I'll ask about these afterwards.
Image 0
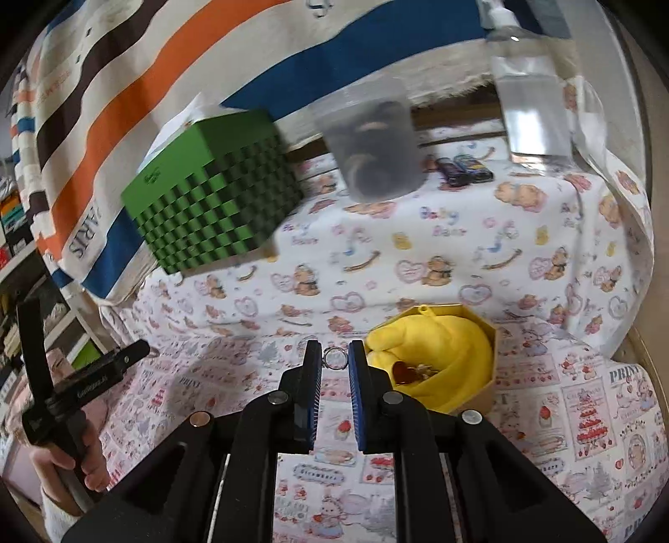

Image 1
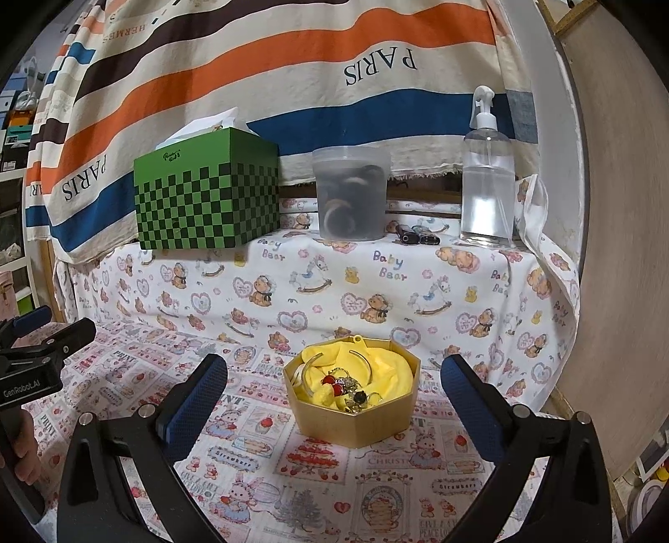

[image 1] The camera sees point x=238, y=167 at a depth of 25 centimeters.
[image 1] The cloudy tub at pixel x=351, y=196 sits 27 centimeters from the camera.
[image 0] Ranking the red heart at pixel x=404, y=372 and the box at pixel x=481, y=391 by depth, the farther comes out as the red heart.
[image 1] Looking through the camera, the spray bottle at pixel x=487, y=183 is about 26 centimeters away.
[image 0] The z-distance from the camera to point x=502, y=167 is 19 centimeters.
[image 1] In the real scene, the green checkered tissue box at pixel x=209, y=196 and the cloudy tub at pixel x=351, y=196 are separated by 16 centimeters, point to point.
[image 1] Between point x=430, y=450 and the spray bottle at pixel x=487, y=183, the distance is 29 centimeters.
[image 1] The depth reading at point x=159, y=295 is 33 centimeters.
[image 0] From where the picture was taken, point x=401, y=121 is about 18 centimeters away.
